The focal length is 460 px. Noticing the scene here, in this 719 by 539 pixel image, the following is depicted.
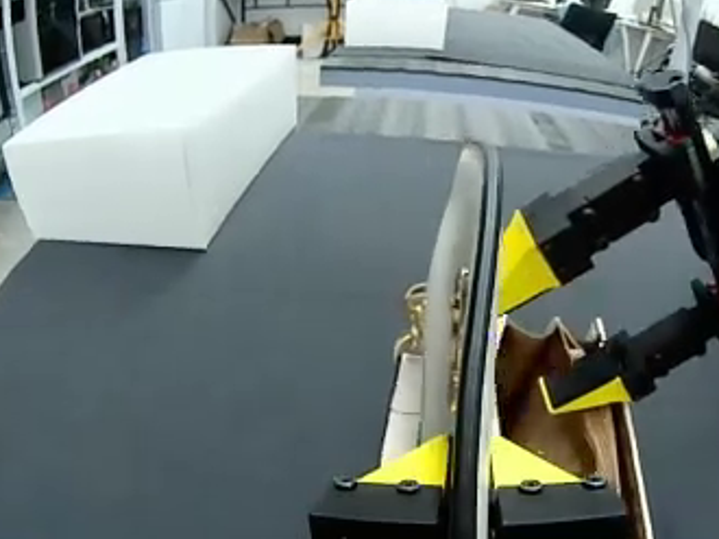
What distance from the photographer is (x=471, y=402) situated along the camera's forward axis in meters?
0.10

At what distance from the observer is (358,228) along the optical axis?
0.54 metres

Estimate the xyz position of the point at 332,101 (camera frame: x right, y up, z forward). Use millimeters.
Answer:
(-67, 345, 917)

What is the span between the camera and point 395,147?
0.72 metres

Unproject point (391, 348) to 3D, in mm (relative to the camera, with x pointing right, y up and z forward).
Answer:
(26, -66, 389)

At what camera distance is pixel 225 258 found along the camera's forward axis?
1.626 ft

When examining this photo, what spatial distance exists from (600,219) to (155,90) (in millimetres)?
566

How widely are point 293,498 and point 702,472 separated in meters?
0.31

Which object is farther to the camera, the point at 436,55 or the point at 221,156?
the point at 436,55

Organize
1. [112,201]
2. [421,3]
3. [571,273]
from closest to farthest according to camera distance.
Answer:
1. [571,273]
2. [112,201]
3. [421,3]

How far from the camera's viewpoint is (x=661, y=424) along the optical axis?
0.30 metres

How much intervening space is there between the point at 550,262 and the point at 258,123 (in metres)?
0.52

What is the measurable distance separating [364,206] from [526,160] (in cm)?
29.4

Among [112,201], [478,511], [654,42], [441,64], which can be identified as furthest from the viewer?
[654,42]

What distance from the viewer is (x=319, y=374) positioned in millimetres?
370

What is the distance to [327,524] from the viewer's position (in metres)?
0.08

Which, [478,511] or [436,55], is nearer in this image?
[478,511]

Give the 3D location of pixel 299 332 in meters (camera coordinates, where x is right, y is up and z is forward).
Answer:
(-0.054, -0.055, 0.407)

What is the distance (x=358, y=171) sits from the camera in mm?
654

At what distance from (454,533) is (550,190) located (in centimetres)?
60.5

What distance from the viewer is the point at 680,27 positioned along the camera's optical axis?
1.46m

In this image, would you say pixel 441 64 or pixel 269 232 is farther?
pixel 441 64

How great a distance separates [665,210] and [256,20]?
5.75 m
